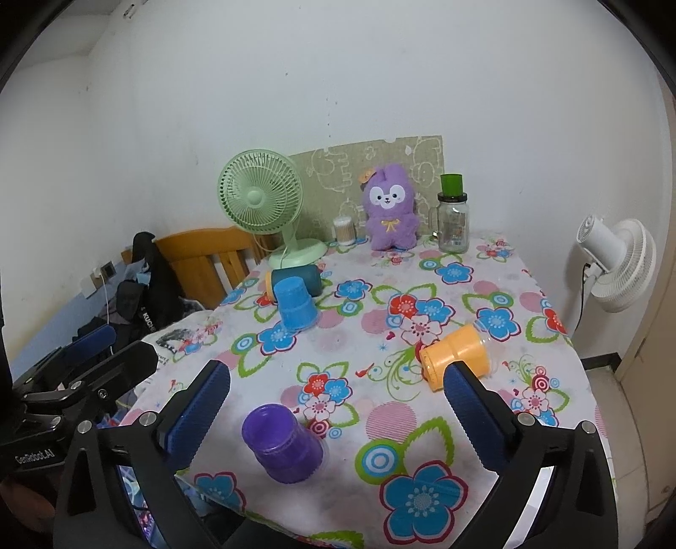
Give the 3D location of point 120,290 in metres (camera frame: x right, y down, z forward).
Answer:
(-0.979, 0.006, 0.883)

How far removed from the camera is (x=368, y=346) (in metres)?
0.388

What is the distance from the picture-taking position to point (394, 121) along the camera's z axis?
0.576 m

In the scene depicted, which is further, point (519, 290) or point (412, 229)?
point (412, 229)

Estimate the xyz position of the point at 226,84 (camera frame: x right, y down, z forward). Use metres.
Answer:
(-0.352, -0.658, 0.588)

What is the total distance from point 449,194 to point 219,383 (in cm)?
58.4

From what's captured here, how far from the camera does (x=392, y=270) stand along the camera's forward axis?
0.571 metres

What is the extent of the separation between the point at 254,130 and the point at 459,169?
0.616 m

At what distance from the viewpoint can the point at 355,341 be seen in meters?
0.404

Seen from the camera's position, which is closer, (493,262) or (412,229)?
(493,262)

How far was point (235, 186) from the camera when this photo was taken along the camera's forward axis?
554mm

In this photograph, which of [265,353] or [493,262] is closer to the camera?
[265,353]

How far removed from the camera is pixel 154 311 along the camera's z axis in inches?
34.49

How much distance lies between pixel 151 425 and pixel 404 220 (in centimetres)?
64.7

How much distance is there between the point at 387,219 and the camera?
2.063 ft

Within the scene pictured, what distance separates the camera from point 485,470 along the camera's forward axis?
0.182 meters

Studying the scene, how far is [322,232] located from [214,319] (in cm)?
43.3

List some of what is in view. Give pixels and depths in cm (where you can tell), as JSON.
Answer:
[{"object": "purple cup", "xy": [284, 448], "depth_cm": 19.1}, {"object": "blue cup", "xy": [296, 303], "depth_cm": 43.0}, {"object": "orange cup", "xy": [455, 355]}, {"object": "dark teal cup", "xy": [312, 279]}]
